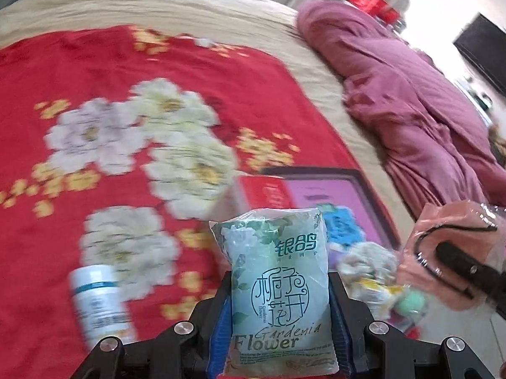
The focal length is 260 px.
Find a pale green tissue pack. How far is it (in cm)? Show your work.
Position in the image: (279, 293)
Edges: (231, 297), (328, 289)
Apparent size = sqrt((328 - 231)^2 + (297 - 289)^2) = 97 px
True size: about 3.9 cm
Distance from the camera = focal length * true size / apparent size = 260 * 3.9 / 97 = 10.5 cm
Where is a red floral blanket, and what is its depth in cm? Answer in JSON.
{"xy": [79, 134], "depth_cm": 26.9}
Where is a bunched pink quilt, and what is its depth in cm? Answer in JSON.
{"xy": [415, 113], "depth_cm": 58.5}
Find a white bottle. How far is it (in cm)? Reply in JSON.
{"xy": [100, 306], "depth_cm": 16.7}
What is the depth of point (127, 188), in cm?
26.8
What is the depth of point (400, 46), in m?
0.878
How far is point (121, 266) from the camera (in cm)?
22.4
